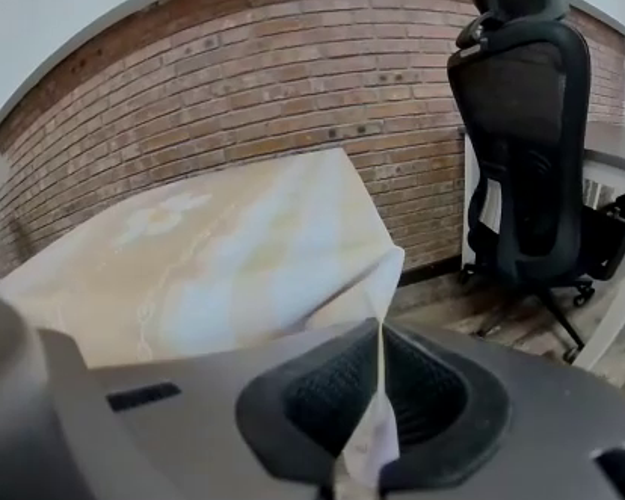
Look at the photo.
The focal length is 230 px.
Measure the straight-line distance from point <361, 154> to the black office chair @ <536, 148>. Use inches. About 24.1 in
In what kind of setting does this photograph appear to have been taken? An indoor office or workspace
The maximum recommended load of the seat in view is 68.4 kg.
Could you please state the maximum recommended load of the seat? 68.4 kg
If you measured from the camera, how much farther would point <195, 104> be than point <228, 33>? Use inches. About 5.3 in
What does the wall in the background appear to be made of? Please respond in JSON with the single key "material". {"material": "brick"}
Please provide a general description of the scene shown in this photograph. A gripper, seen from its own camera, is holding a corner of a pale sheet of material with beige and bluish-white areas and a flower design. Behind it, a black office chair stands on casters near a wall.
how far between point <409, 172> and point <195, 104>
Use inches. About 35.0 in
